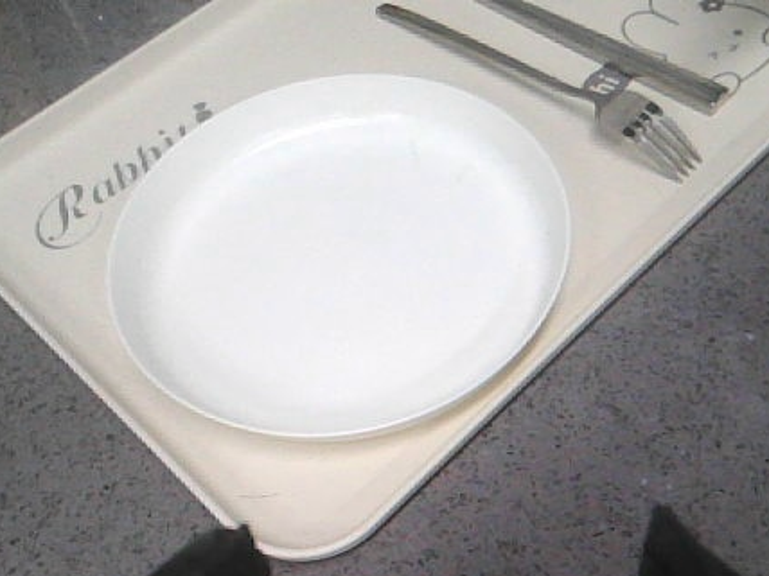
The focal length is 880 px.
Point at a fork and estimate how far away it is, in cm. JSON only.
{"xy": [631, 117], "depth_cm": 37.4}
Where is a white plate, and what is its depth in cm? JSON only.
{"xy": [347, 250], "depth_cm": 36.7}
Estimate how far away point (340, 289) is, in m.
0.36
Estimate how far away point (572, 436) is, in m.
0.32
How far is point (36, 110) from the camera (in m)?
0.43
